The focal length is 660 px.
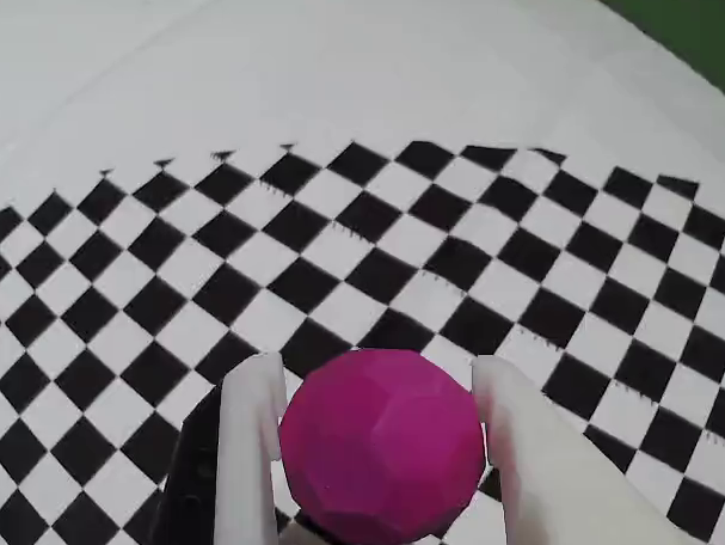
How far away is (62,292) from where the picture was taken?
0.769 ft

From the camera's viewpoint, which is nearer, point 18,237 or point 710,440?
point 710,440

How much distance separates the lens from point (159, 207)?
259 millimetres

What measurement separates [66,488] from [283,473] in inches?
3.07

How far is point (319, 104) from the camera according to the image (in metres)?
0.294

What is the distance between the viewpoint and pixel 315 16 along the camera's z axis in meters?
0.342

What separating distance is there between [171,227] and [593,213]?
170mm

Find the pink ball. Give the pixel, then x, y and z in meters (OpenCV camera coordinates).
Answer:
[383, 447], at (0.003, 0.027, 0.098)

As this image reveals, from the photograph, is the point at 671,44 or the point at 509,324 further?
the point at 671,44

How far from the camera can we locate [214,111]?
294 mm

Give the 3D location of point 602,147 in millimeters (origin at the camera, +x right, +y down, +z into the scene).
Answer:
(108, -57, 276)

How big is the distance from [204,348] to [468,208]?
0.376 ft

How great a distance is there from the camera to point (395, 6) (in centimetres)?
34.7

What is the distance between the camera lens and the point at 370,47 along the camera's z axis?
1.055 ft

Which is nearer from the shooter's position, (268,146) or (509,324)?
(509,324)

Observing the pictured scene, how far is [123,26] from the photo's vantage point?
0.349 metres

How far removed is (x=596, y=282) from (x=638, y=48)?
17.6 cm

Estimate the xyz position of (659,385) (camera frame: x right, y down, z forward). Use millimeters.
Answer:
(103, 40, 207)
